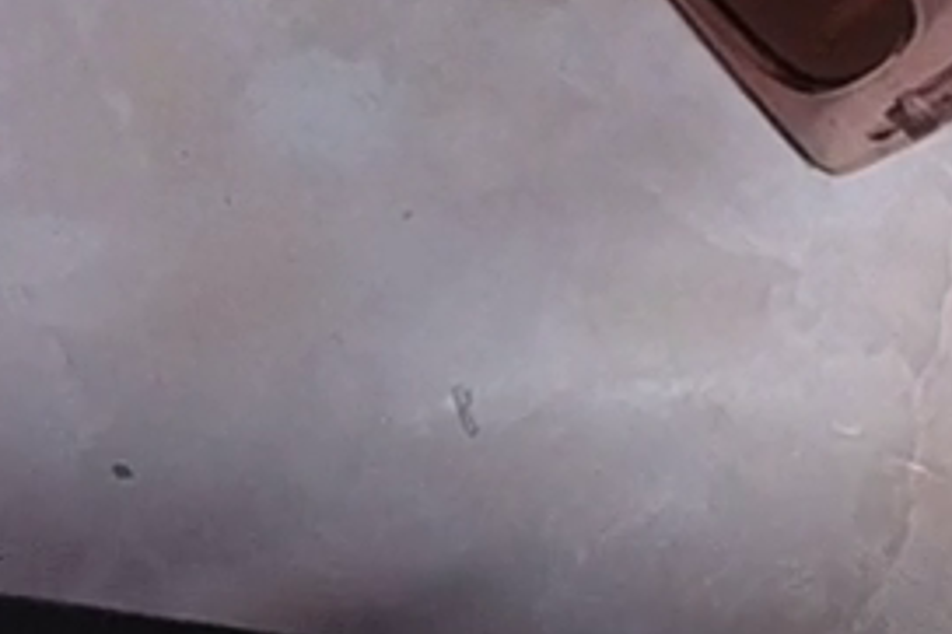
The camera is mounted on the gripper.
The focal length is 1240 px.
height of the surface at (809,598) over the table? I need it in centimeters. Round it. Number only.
0
